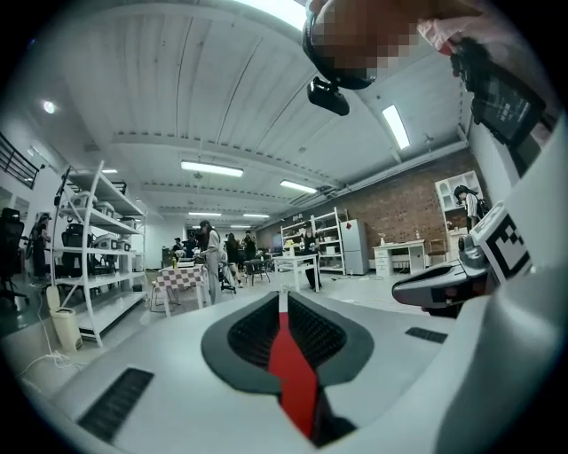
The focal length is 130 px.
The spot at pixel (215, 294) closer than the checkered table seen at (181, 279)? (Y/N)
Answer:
N.
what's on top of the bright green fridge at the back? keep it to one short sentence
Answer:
the fridge at the back isn't bright green, it's a silvery grey.
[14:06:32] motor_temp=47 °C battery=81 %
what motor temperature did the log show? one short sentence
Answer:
the log showed a motor temperature of 47 °c.
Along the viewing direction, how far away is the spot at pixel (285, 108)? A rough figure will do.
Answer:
Depth: 1.7 m.
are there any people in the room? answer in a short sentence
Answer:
yes, there are several people in the background.
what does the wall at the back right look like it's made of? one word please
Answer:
brick
